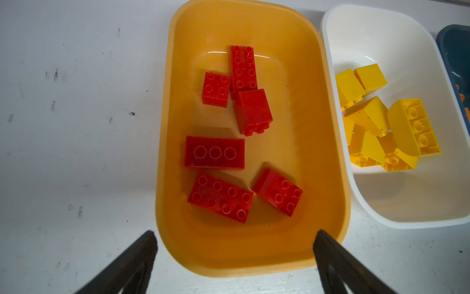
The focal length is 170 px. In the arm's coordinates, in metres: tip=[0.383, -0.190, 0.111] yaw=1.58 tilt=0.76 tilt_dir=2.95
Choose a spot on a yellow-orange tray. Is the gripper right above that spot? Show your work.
Yellow-orange tray: at (300, 38)
Spot straight below the gripper: (219, 215)
Error right in the picture ≈ 0.089 m
Error up in the picture ≈ 0.188 m
Picture right, in the arm's axes = (cos(yaw), sin(yaw)) = (cos(1.58), sin(1.58)) = (-0.009, 1.000)
Picture up, in the arm's axes = (-sin(yaw), cos(yaw)) = (-1.000, -0.009)
Move = error right × picture right + error up × picture up = 0.089 × (-0.009, 1.000) + 0.188 × (-1.000, -0.009) = (-0.189, 0.087) m
Goal = tip + move = (0.383, -0.190) + (-0.189, 0.087) = (0.194, -0.103) m
Length of the move = √((-0.189)² + 0.087²) = 0.208 m
Lined up (within 0.02 m)? 0.208 ≥ 0.02, so no
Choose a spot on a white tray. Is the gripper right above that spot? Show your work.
White tray: at (406, 203)
Spot straight below the gripper: (219, 215)
Error right in the picture ≈ 0.227 m
Error up in the picture ≈ 0.009 m
Picture right, in the arm's axes = (cos(yaw), sin(yaw)) = (cos(1.58), sin(1.58)) = (-0.009, 1.000)
Picture up, in the arm's axes = (-sin(yaw), cos(yaw)) = (-1.000, -0.009)
Move = error right × picture right + error up × picture up = 0.227 × (-0.009, 1.000) + 0.009 × (-1.000, -0.009) = (-0.011, 0.227) m
Goal = tip + move = (0.383, -0.190) + (-0.011, 0.227) = (0.372, 0.037) m
Length of the move = √((-0.011)² + 0.227²) = 0.227 m
Lined up (within 0.02 m)? 0.227 ≥ 0.02, so no
